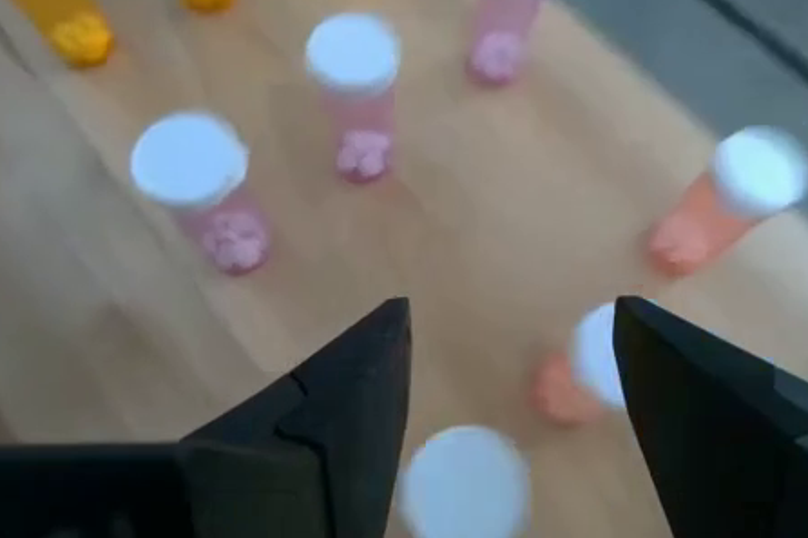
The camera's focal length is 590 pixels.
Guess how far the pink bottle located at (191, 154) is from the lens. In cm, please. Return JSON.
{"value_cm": 14.9}
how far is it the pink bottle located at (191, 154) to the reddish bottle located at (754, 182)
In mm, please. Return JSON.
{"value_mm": 153}
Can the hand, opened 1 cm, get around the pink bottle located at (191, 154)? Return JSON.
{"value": false}
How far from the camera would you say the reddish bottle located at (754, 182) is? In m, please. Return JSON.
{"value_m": 0.166}
